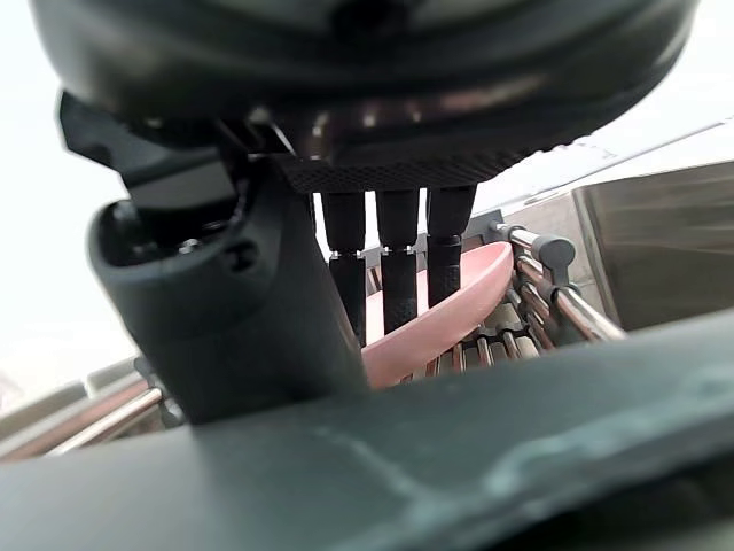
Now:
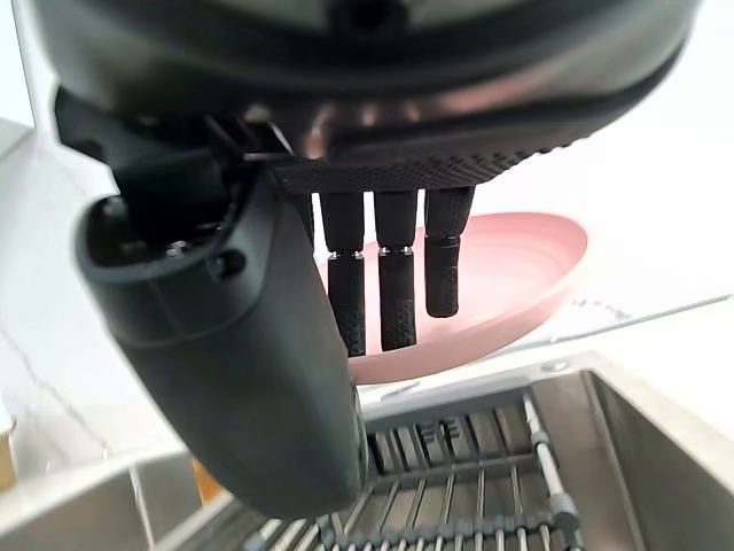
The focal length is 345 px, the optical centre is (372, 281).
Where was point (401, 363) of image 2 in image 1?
moved
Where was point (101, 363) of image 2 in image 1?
[35, 269]
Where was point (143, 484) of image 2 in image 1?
[100, 382]
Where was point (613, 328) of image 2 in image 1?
[599, 169]
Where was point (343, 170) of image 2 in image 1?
on the gripper
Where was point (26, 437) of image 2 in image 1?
out of view
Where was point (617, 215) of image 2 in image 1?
hidden
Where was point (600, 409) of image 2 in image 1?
[592, 223]
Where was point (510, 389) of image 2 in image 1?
[492, 214]
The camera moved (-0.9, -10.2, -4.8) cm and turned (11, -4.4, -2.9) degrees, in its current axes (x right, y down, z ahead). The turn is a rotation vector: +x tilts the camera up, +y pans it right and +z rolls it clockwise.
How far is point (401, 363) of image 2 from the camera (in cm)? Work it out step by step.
Same point in image 1: it moved, so can't triangulate
Depth by eye ≈ 11.5 cm
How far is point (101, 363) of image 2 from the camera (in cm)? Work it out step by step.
Same point in image 1: (35, 269)
Lens distortion: small
Without the rotation = (35, 269) rotated by (-11, 4.4, 2.9) degrees = (81, 319)
Parallax in y = 319 - 363 = -44 px
Pixels from centre = 319 - 281 = 38 px
Depth = (focal length · move down - pixels from centre · move ahead) / parallax = (345 · (-10.2) - 38 · (-4.8)) / (-44) = (-3519 - (-182.4)) / (-44) = -3336.6 / (-44) = 75.8 cm
